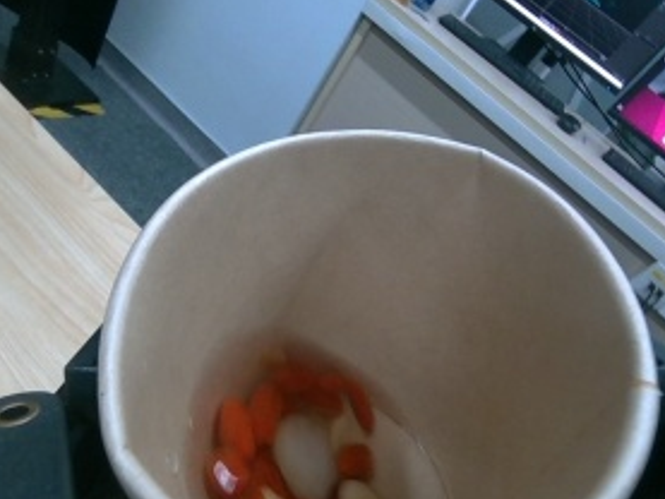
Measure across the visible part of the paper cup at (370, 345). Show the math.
Actual size ≈ 7.2 cm
Edge pixels: (102, 345), (651, 345)
Size in the image = 651 - 102 = 549 px
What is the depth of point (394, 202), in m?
0.10
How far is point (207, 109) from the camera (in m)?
1.68
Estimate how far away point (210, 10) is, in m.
1.54
